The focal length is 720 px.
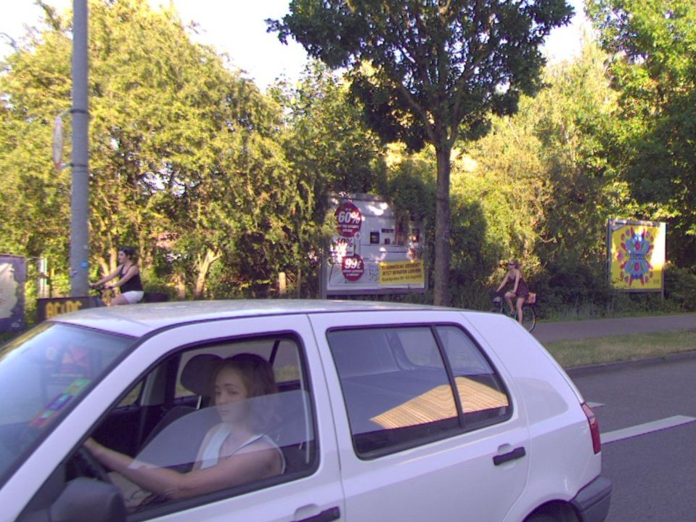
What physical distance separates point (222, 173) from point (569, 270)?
14523 mm

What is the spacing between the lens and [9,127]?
15225mm

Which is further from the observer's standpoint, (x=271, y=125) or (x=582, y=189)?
(x=582, y=189)

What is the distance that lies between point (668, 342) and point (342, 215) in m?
9.66

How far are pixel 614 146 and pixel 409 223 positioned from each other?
19.9 feet

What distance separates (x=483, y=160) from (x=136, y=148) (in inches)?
509

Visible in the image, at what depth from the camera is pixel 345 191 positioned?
20.6 meters

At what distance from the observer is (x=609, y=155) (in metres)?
18.6

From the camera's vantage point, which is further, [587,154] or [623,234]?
[623,234]

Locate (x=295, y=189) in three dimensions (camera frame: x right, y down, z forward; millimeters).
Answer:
(-1368, -1845, 19481)

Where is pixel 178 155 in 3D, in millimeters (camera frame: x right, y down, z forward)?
(-3319, -2002, 14495)

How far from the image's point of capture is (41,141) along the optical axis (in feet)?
50.9

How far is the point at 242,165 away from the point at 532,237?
10056 mm

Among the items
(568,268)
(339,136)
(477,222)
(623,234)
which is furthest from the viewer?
(623,234)

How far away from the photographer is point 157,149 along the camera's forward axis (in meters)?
15.2

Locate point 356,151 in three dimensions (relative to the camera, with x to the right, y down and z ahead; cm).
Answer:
(27, -289, 1982)

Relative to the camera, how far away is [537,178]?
905 inches

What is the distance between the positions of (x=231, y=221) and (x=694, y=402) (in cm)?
1071

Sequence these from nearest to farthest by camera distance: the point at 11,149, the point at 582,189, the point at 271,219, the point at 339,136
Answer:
1. the point at 11,149
2. the point at 271,219
3. the point at 339,136
4. the point at 582,189

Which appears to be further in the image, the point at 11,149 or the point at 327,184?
the point at 327,184

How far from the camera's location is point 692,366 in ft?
39.2

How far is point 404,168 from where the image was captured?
22.0 m

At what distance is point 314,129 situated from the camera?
63.2 ft
